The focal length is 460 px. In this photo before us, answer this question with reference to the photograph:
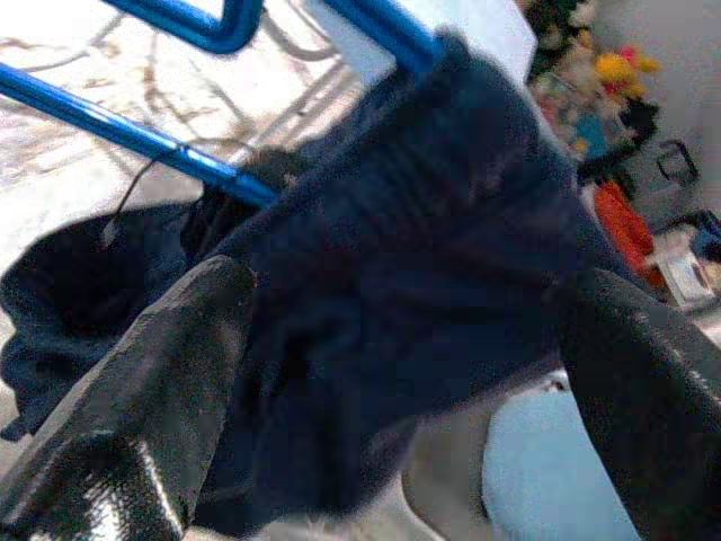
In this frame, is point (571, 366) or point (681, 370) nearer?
point (681, 370)

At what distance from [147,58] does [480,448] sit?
1.118m

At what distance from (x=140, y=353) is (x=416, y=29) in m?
0.103

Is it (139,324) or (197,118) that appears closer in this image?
(139,324)

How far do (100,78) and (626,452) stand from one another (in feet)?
3.780

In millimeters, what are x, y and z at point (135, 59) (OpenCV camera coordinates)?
(-512, -479, 1046)

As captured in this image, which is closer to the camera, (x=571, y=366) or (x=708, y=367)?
(x=708, y=367)

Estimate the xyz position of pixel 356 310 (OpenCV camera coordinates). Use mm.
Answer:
(-1, 13, 140)

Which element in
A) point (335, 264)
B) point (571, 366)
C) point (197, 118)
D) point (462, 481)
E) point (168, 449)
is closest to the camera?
point (168, 449)

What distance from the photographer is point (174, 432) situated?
6.3cm

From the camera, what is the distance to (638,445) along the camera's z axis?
0.073 m

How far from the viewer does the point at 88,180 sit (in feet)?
2.892

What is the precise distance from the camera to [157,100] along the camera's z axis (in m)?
1.048

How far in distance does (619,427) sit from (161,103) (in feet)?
3.837

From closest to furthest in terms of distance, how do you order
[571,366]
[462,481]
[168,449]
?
1. [168,449]
2. [571,366]
3. [462,481]

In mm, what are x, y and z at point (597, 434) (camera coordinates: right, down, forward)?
(44, 31, 85)

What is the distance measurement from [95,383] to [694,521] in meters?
0.087

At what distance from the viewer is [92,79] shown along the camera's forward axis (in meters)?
0.954

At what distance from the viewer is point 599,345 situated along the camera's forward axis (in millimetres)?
82

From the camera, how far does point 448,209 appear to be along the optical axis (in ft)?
0.395

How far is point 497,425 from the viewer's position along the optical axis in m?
0.835

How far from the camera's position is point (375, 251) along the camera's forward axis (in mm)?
125

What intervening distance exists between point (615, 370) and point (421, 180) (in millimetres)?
63
